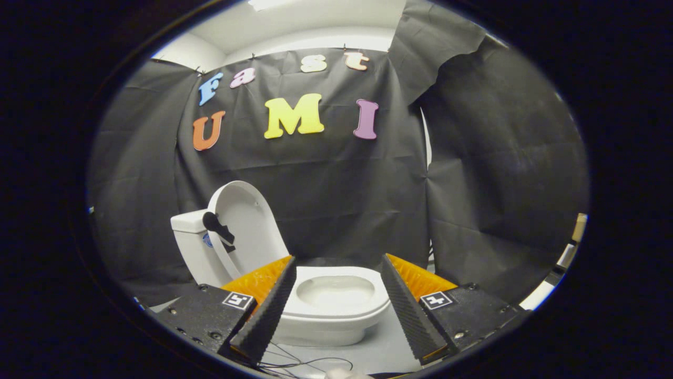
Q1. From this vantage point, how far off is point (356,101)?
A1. 99.4 cm

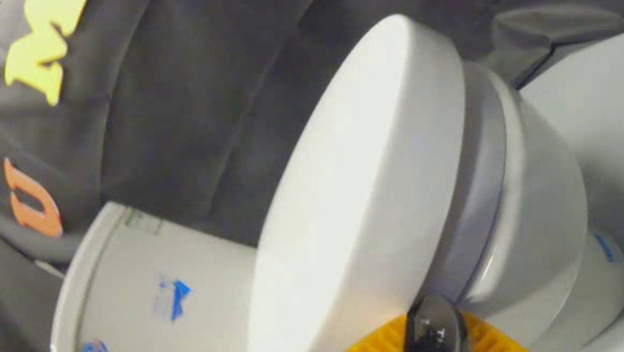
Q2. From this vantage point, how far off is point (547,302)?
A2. 20.2 cm

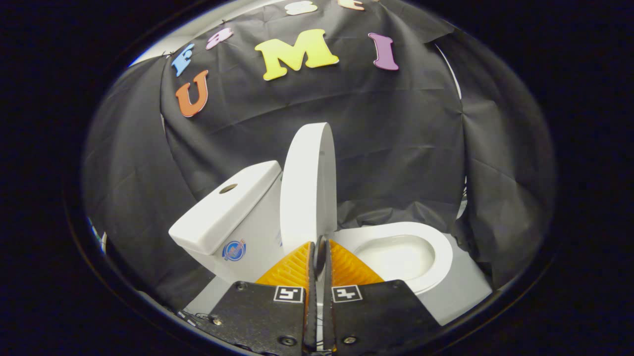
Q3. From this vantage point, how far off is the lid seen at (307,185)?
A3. 14.8 cm

